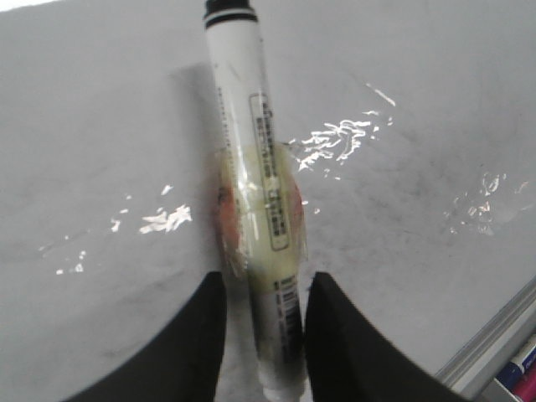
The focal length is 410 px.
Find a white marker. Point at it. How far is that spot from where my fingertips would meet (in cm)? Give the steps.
Where the fingertips would meet: at (267, 301), depth ≈ 11.6 cm
White marker: at (265, 203), depth ≈ 10.5 cm
Ahead = object depth - fingertip depth = 10.5 - 11.6 = -1.1 cm
Right of the fingertips ≈ 0.0 cm
Down from the fingertips ≈ -2.8 cm
Total distance = √(ahead² + right² + down²) = √((-1.1)² + 0.0² + (-2.8)²) = 3.0 cm
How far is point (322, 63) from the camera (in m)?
0.164
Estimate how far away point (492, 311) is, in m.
0.204
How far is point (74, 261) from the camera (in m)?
0.115
